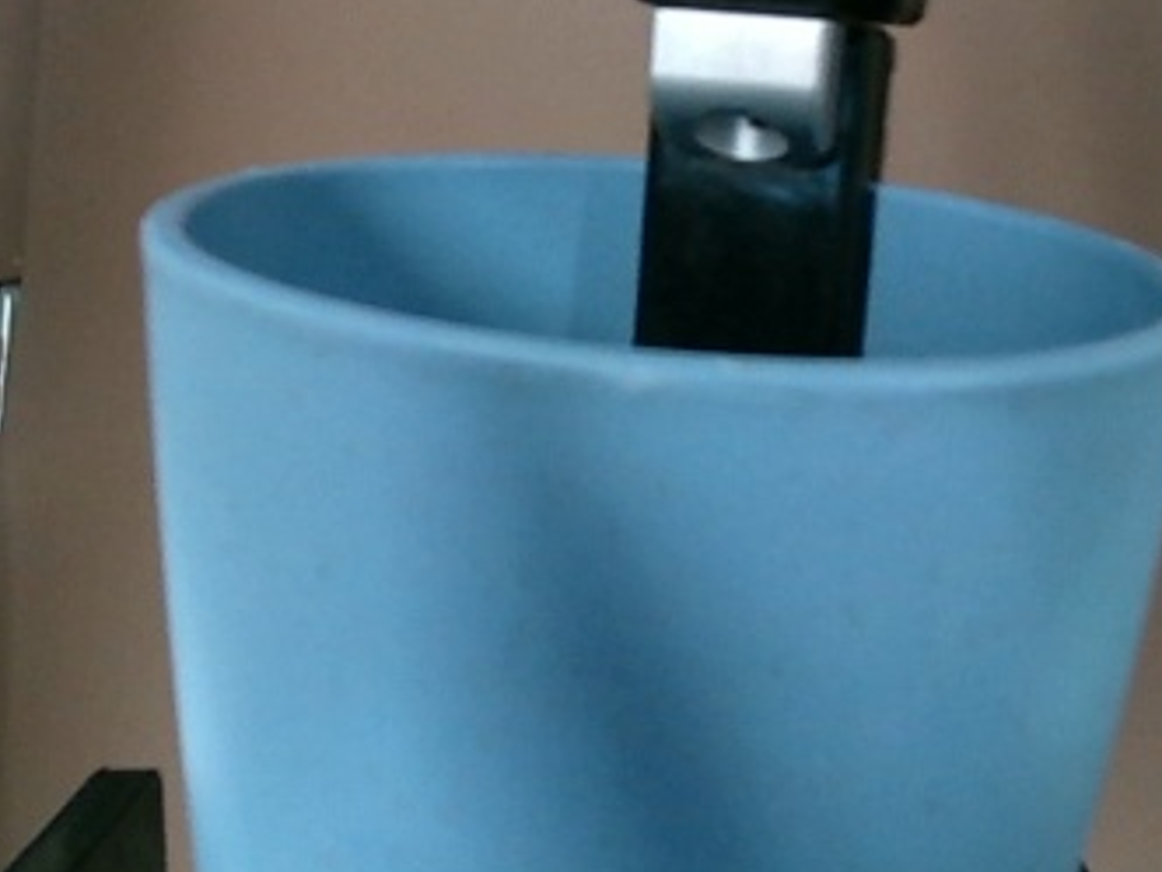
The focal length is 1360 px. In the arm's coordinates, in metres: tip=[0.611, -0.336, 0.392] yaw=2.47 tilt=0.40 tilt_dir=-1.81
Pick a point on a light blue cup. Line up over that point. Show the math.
Light blue cup: at (649, 702)
Going straight down, the gripper lands at: (569, 801)
Offset right in the picture ~ 0.025 m
Offset up in the picture ~ 0.014 m
Picture right, in the arm's axes = (cos(yaw), sin(yaw)) = (cos(2.47), sin(2.47)) = (-0.783, 0.622)
Picture up, in the arm's axes = (-sin(yaw), cos(yaw)) = (-0.622, -0.783)
Move = offset right * picture right + offset up * picture up = 0.025 * (-0.783, 0.622) + 0.014 * (-0.622, -0.783) = (-0.028, 0.005) m
New position = tip + move = (0.611, -0.336) + (-0.028, 0.005) = (0.583, -0.331) m
Length of the move = sqrt((-0.028)**2 + 0.005**2) = 0.028 m
Lined up already (within 0.02 m)? 0.028 >= 0.02, so no
